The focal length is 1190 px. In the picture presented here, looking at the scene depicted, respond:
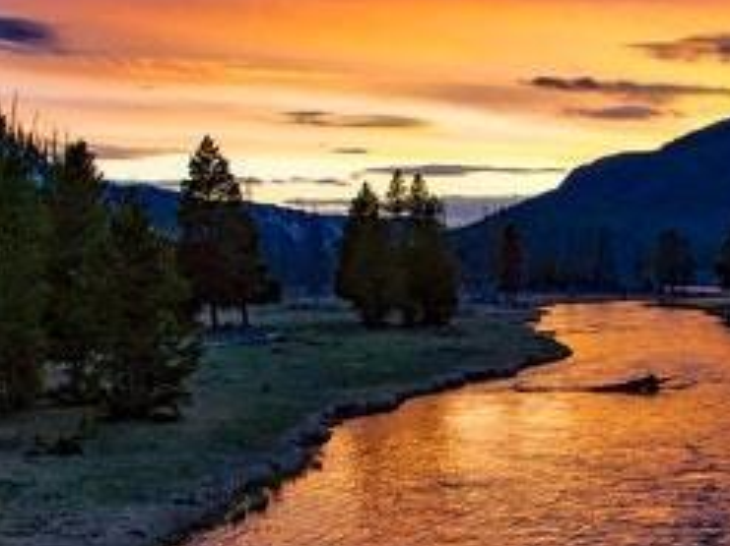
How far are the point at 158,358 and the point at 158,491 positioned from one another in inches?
613

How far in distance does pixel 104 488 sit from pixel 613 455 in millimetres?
20219

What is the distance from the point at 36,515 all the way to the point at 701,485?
22.6 meters

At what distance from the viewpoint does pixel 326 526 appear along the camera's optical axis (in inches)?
1543

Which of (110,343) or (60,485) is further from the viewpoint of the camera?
(110,343)

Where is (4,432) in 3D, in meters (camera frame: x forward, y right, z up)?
(55.66, -15.65, -7.03)

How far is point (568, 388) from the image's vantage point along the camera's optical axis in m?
74.9

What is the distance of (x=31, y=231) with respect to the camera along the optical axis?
63.0 metres

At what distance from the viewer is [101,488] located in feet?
143

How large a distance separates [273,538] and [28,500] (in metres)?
8.66

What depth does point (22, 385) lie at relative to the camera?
62603 millimetres

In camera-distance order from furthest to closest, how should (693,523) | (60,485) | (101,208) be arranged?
(101,208) → (60,485) → (693,523)

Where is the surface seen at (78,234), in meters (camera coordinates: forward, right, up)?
(72.51, -16.40, 2.26)

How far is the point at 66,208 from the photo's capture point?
73965 mm

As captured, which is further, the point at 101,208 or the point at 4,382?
the point at 101,208

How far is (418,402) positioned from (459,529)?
33.0m

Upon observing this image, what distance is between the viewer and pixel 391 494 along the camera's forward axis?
43.7 m

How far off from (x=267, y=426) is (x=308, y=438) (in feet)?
8.26

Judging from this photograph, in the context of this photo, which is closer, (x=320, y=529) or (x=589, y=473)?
(x=320, y=529)

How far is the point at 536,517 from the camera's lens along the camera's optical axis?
127ft

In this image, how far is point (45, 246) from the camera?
66.8 m

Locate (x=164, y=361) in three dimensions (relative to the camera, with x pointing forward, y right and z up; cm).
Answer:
(5882, -937, -421)

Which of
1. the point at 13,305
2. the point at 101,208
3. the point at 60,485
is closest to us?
the point at 60,485
